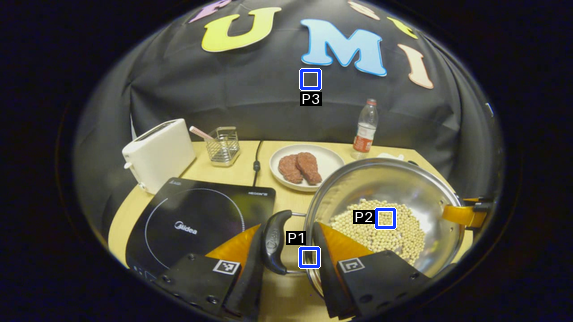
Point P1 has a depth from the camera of 9.6 cm.
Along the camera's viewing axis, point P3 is 40.6 cm out.
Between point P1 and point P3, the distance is 52.6 cm.
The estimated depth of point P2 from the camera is 18.7 cm.
